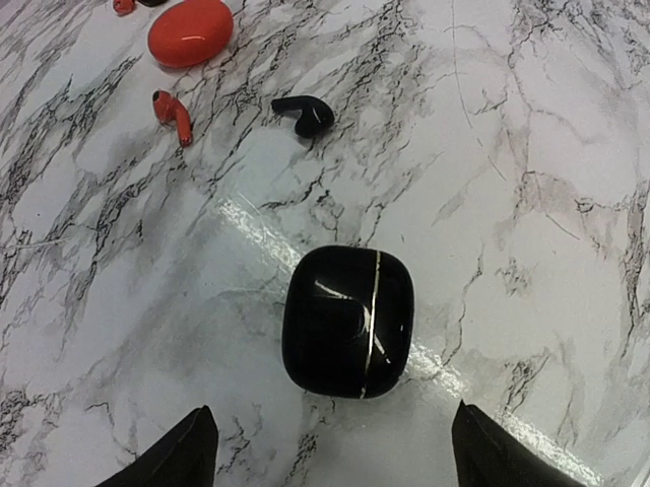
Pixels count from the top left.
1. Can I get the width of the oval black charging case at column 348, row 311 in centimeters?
To grasp the oval black charging case at column 348, row 311, the gripper must open about 4 centimeters.
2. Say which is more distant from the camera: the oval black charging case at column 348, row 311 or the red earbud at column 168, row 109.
Of the oval black charging case at column 348, row 311 and the red earbud at column 168, row 109, the one sitting further away is the red earbud.
